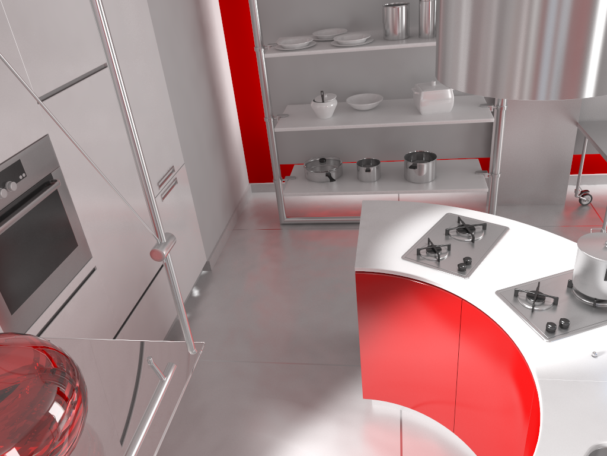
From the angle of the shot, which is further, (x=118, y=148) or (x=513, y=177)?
(x=513, y=177)

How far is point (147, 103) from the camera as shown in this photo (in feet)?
9.70

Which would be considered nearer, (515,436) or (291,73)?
(515,436)

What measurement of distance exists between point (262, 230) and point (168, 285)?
1.28 meters

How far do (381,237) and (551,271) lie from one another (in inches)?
28.0

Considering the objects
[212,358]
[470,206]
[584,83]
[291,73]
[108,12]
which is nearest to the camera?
[584,83]

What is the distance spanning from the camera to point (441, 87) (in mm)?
3576

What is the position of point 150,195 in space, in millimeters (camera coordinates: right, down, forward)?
(-184, -39, 630)

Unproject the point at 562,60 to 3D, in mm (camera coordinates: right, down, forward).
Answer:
(688, -445, 1398)

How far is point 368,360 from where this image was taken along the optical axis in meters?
2.46

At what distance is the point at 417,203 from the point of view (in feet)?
8.61

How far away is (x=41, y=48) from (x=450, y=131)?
2984 mm

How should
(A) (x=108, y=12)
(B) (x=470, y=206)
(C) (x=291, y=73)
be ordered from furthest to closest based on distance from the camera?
1. (B) (x=470, y=206)
2. (C) (x=291, y=73)
3. (A) (x=108, y=12)

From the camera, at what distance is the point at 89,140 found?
2397 millimetres

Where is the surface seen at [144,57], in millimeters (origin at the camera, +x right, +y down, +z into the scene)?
(-886, -949, 2928)

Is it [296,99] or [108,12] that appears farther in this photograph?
[296,99]

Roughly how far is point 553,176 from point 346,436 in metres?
2.73

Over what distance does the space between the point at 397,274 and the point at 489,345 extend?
0.44 m

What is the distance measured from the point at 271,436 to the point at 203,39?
2.76 meters

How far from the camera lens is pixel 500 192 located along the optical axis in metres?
4.23

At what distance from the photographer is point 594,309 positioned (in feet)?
6.00

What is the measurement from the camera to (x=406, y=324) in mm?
2268

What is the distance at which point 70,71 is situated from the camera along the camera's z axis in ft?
7.44
